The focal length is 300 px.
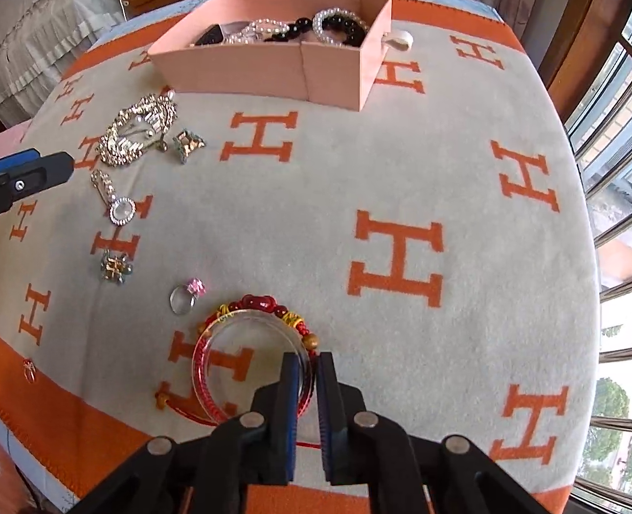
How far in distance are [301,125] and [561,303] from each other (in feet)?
0.621

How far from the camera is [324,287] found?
0.141 metres

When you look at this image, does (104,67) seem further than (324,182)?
Yes

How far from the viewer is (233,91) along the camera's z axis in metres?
0.195

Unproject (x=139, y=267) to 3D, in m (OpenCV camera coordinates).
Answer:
(-0.105, 0.004, 0.155)

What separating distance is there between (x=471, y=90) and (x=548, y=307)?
16.4cm

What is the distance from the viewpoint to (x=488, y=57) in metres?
0.198

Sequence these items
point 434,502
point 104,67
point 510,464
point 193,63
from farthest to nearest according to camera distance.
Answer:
point 104,67, point 193,63, point 510,464, point 434,502

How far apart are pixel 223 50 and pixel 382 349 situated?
202 mm

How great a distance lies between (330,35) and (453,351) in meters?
0.264

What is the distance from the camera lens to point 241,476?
0.179 ft

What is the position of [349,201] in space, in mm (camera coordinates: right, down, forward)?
(18, -29, 156)

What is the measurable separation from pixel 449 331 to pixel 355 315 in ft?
0.151

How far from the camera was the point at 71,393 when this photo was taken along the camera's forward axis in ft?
0.432

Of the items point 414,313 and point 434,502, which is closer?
point 434,502

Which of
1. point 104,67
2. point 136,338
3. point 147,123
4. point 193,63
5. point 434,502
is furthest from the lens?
point 104,67

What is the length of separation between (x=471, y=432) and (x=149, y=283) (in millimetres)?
187

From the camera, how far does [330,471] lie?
0.063m

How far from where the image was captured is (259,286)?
144 millimetres

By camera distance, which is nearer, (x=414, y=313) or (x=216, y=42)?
(x=414, y=313)

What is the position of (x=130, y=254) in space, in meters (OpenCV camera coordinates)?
(-0.113, -0.004, 0.159)

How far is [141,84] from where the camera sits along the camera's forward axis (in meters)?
0.226

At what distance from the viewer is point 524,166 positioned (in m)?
0.155
